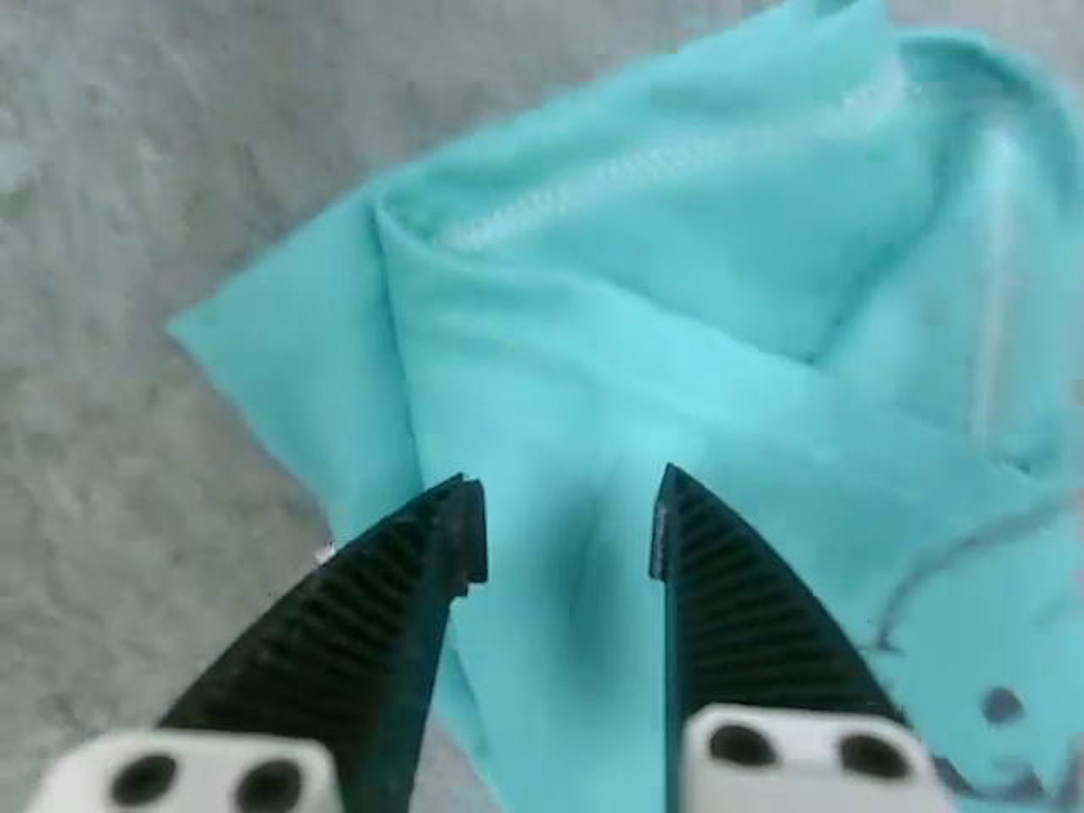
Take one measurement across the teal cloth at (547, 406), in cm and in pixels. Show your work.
Actual span ≈ 15.5 cm
Endpoints: (241, 406), (1067, 406)
Apparent span = 1067 - 241 = 826 px
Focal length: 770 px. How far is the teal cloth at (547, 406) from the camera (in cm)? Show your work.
Distance = focal length × actual span / apparent span = 770 × 15.5 / 826 = 14.4 cm
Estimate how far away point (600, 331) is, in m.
0.136
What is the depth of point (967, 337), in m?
0.138
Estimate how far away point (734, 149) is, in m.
0.124
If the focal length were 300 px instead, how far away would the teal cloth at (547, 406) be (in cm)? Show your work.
Distance = focal length × actual span / apparent span = 300 × 15.5 / 826 = 5.6 cm
